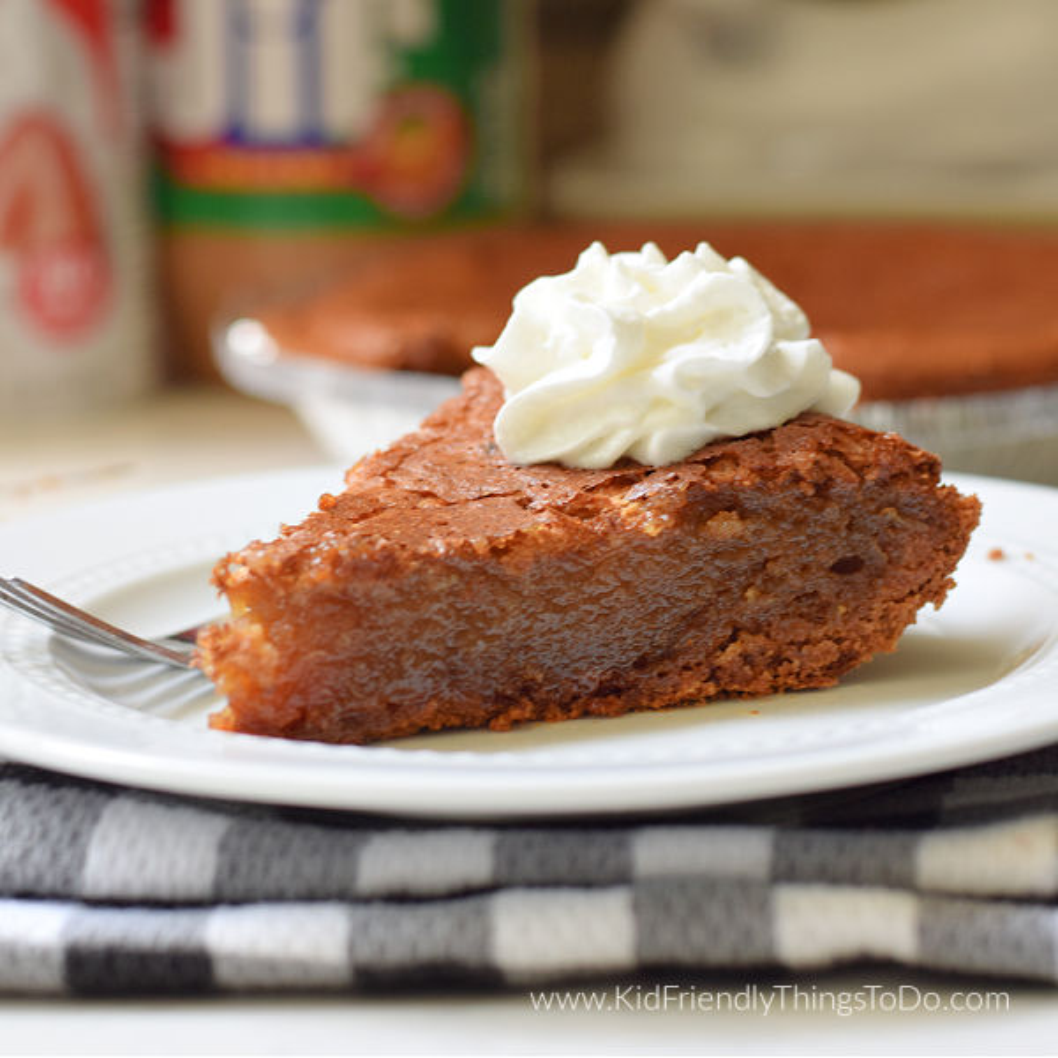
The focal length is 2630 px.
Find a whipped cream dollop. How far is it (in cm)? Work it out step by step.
Position in the image: (655, 358)
Edges: (478, 362), (820, 348)
Apparent size = √((820 - 478)² + (362 - 348)²) = 342 px
True size ≈ 5.0 cm
Distance from the camera = focal length × true size / apparent size = 2630 × 5.0 / 342 = 38.5 cm
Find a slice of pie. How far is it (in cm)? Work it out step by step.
Position in the image: (581, 581)
Edges: (200, 639), (972, 528)
Apparent size = √((972 - 200)² + (639 - 528)²) = 780 px
True size ≈ 10.8 cm
Distance from the camera = focal length × true size / apparent size = 2630 × 10.8 / 780 = 36.4 cm
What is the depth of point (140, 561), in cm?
41.6
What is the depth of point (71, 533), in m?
0.42
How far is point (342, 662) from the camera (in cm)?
35.3
